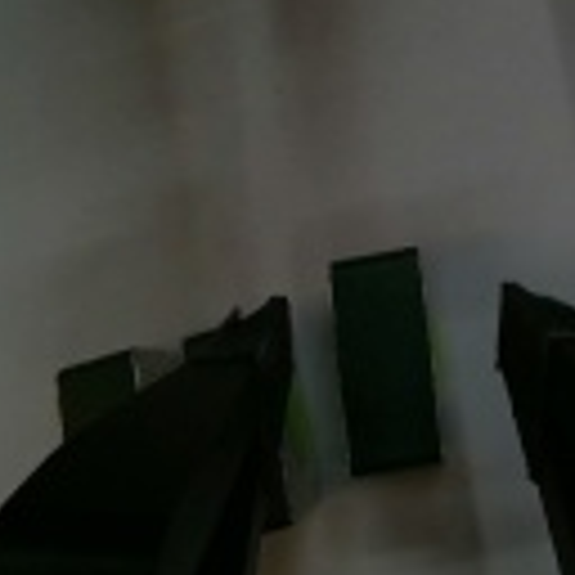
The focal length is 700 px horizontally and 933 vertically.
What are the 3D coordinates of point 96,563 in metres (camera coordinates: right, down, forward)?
(-0.020, 0.021, 0.075)

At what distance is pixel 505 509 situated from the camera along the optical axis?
0.607 ft

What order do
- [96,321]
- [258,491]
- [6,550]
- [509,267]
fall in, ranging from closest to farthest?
[6,550]
[258,491]
[509,267]
[96,321]

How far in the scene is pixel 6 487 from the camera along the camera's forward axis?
219mm

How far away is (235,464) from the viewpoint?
0.113 metres

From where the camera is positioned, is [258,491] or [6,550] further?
[258,491]

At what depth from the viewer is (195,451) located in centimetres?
9.1

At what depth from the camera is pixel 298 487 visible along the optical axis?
0.177 metres

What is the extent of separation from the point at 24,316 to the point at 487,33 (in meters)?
0.154

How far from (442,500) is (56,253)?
0.128 meters

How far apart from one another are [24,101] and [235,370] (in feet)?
0.491

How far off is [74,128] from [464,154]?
121 millimetres

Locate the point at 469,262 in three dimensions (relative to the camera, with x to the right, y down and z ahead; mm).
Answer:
(51, -5, 193)

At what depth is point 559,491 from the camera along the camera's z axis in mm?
115

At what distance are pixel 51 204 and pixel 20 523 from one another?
0.156 m

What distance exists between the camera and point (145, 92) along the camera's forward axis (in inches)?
8.67

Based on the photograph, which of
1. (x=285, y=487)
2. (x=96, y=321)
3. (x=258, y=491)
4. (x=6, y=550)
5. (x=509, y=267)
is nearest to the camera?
(x=6, y=550)

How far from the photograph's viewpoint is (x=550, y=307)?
0.404 feet

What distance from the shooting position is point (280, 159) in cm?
20.8

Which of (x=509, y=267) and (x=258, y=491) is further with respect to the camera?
(x=509, y=267)

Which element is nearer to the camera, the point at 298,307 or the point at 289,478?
the point at 289,478

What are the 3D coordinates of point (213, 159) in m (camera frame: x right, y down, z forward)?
(-0.022, -0.029, 0.213)
